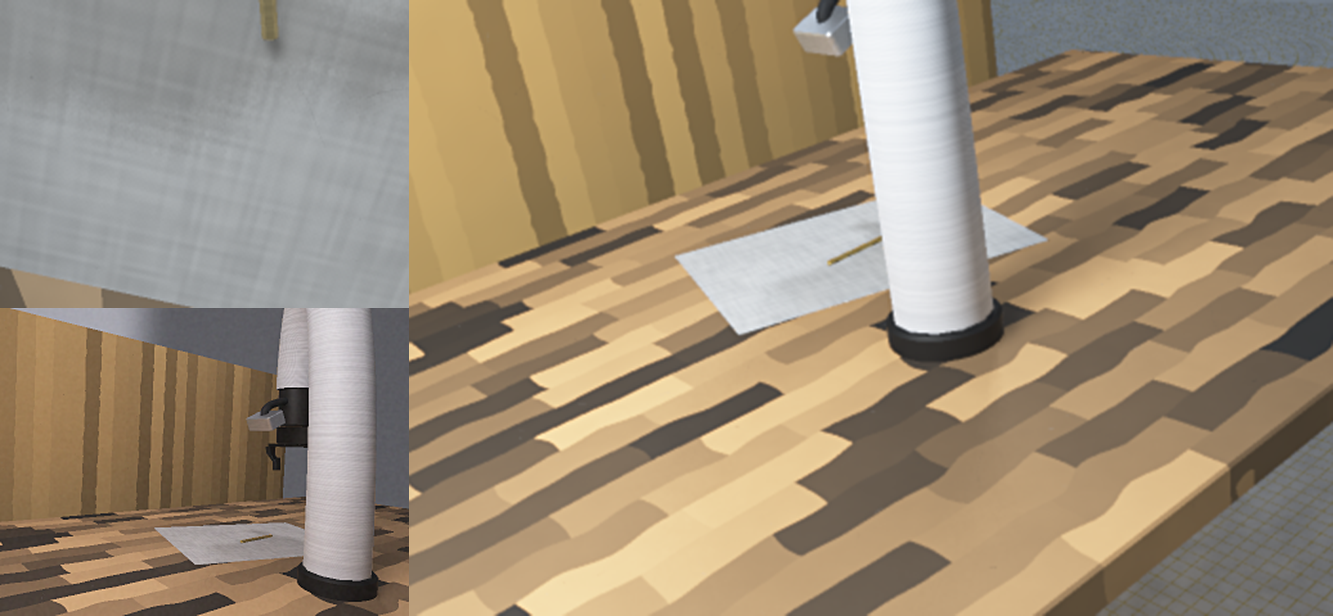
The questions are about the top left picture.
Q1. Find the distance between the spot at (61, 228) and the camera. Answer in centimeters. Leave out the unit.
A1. 22

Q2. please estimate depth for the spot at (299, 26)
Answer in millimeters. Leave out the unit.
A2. 190

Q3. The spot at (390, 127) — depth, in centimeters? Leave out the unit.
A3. 20

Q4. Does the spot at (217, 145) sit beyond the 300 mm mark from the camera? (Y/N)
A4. N

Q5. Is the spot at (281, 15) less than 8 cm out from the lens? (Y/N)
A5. N

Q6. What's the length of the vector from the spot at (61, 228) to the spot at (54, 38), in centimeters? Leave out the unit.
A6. 7

